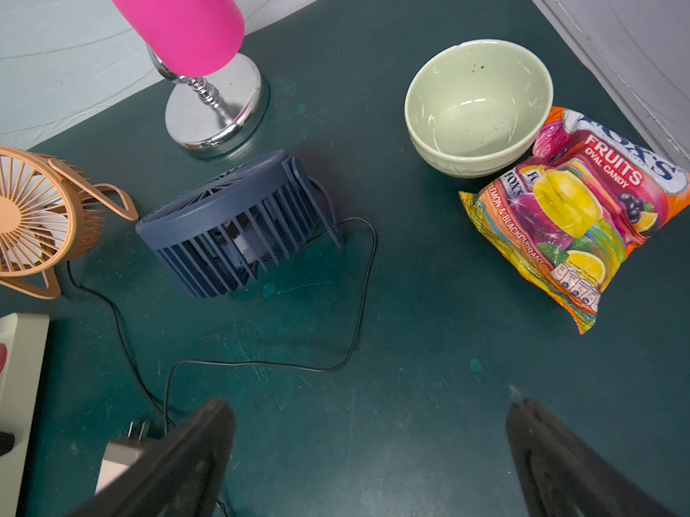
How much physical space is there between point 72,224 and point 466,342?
0.430 metres

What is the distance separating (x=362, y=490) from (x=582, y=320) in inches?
8.16

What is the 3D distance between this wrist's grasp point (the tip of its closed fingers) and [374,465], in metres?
0.181

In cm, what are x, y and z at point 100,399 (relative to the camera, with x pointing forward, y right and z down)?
(33.8, -26.4, 14.2)

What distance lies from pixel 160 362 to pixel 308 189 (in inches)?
9.63

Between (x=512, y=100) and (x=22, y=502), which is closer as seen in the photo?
(x=512, y=100)

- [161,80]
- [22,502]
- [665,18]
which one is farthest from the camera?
[161,80]

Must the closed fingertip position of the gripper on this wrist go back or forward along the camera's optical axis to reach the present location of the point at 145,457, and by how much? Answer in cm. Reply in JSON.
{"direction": "back", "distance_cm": 1.8}

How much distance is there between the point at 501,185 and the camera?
219 millimetres

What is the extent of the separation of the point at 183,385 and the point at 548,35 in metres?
0.528

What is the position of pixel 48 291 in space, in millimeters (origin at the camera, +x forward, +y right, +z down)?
(389, -367, 38)

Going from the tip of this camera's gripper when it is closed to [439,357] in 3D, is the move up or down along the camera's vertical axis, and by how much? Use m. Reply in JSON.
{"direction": "down", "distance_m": 0.031}

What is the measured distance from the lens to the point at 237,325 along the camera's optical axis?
315mm

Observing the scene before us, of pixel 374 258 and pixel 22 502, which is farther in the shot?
pixel 22 502

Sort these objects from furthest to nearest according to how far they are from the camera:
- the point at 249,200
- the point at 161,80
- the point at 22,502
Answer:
the point at 161,80
the point at 22,502
the point at 249,200

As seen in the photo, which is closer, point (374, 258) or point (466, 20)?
point (374, 258)

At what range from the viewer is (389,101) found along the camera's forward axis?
13.44 inches

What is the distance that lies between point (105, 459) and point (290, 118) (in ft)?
1.264

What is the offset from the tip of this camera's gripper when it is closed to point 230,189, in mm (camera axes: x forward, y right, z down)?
(113, -87, -94)

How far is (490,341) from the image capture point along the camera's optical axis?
9.39 inches

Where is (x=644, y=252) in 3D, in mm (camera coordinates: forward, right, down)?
(222, 247, -5)

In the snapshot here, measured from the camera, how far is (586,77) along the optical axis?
27.9cm

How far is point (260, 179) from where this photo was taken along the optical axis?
0.714ft

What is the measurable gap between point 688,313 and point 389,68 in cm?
36.5

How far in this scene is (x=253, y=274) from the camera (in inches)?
9.62

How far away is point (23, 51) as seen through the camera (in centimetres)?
42.8

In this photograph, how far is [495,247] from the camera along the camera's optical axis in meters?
0.258
